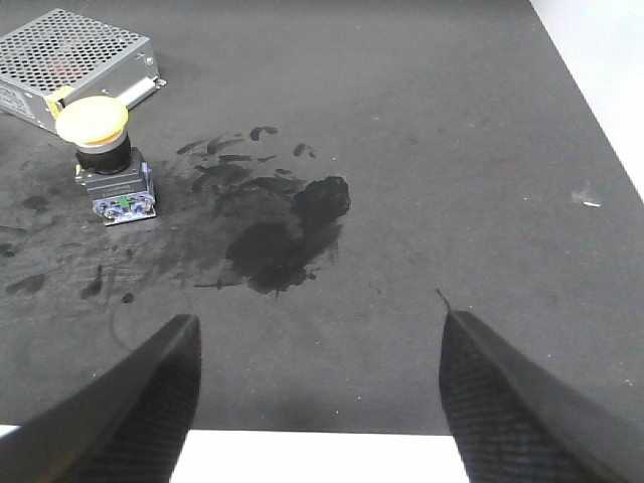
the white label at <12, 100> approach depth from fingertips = 0.30 meters.
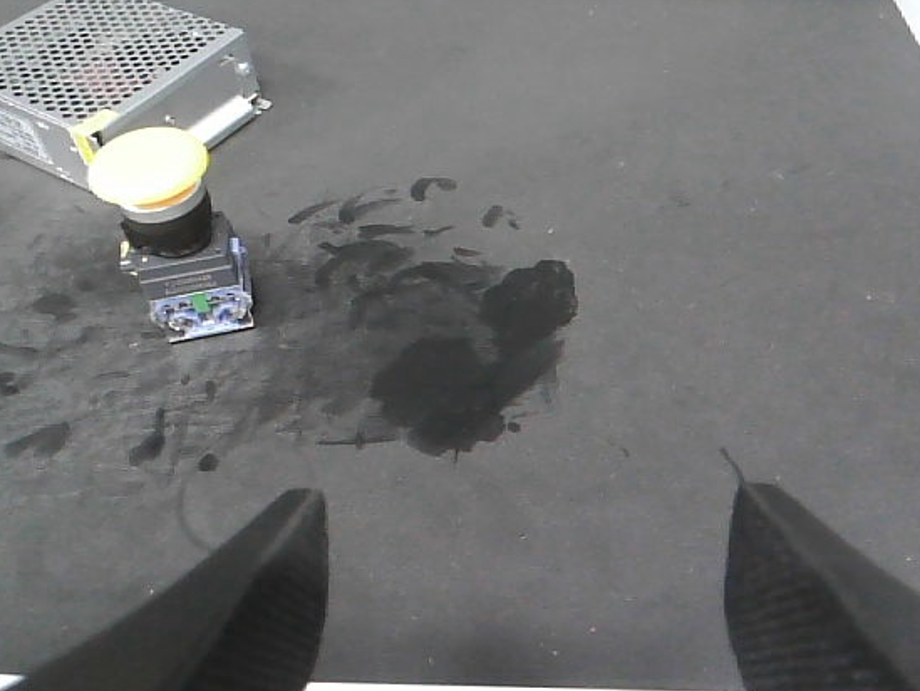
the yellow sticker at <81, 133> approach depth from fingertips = 0.26 meters.
